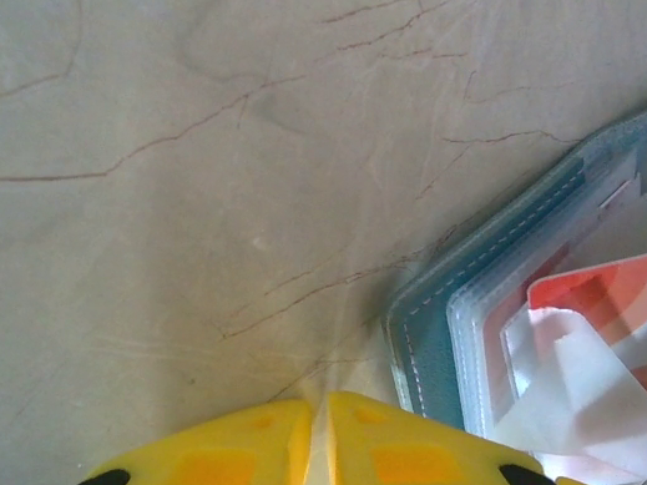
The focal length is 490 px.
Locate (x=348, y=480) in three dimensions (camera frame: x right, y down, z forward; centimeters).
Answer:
(0.3, 3.0, 6.1)

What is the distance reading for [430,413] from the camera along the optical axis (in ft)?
0.32

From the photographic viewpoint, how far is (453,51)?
82 millimetres

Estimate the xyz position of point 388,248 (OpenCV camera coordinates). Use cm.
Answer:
(1.2, 0.1, 8.9)

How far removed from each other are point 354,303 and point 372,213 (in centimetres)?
1.7

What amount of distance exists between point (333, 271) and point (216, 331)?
2.2cm

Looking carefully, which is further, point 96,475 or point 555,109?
point 555,109

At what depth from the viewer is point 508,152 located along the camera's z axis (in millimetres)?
98

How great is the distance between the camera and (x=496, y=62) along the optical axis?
0.289ft

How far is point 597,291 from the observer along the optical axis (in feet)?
0.29

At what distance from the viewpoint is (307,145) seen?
0.07 metres

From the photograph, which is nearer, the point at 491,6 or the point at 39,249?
the point at 39,249

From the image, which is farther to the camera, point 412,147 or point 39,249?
point 412,147

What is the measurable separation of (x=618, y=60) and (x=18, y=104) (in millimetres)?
116

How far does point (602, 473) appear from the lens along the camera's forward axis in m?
0.11

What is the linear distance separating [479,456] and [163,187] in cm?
5.5

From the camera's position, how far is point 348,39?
7.1 cm

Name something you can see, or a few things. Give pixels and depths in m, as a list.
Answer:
- card holder (433, 343): 0.091 m
